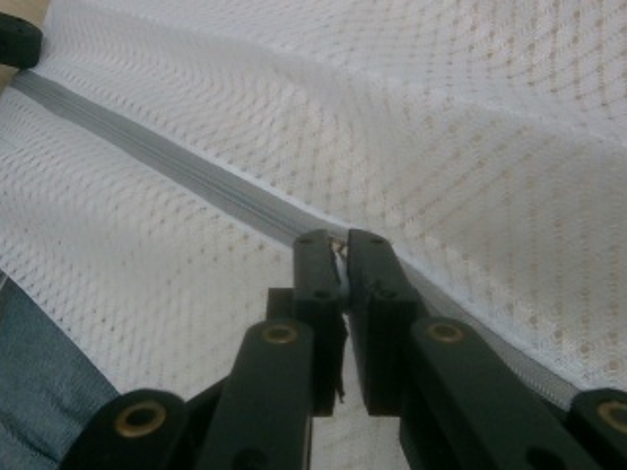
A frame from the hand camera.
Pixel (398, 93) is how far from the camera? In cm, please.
approximately 15.1 cm

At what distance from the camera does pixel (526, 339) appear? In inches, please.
approximately 4.4 in

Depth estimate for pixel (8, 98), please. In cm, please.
approximately 24.6 cm

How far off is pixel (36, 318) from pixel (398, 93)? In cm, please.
approximately 25.8 cm

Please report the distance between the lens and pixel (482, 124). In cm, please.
approximately 13.1 cm

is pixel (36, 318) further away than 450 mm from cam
no

